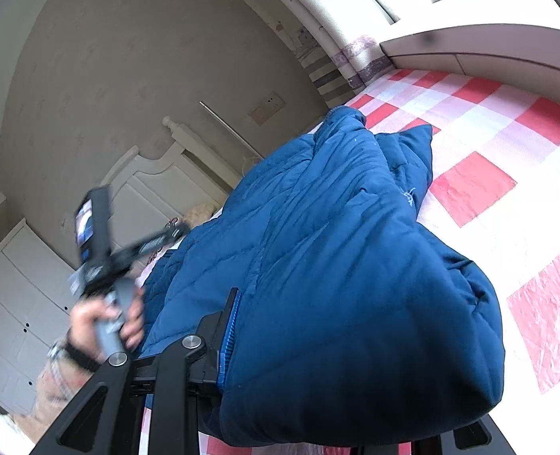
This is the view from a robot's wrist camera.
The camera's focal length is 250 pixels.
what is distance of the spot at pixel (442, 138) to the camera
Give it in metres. I'd say 0.185 m.
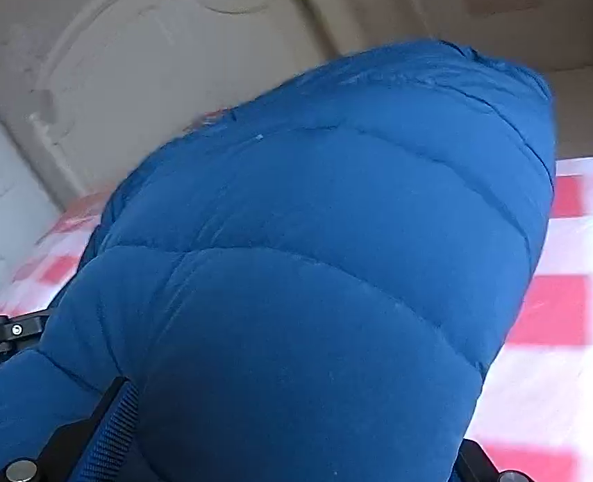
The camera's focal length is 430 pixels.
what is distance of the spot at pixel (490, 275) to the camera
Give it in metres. I'd say 0.098 m.
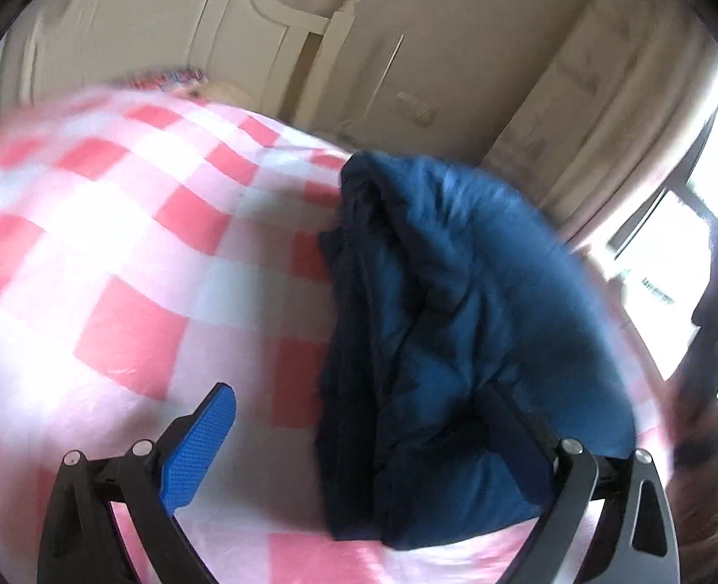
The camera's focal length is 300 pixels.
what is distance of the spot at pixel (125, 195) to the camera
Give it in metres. I'd say 0.153 m.
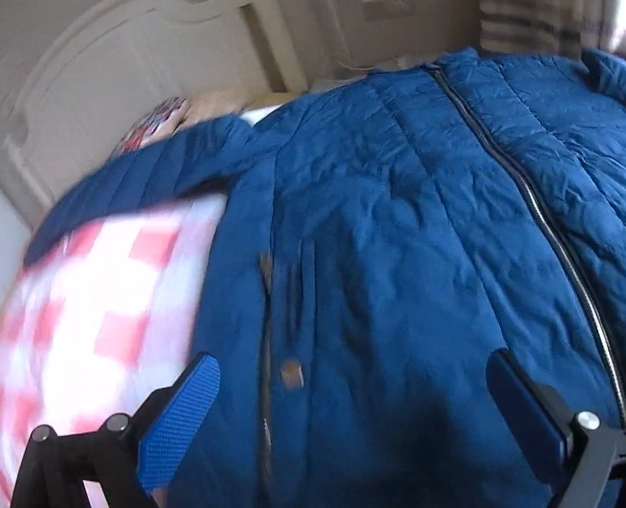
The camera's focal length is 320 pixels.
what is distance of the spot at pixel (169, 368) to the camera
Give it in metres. I'd say 0.240 m.
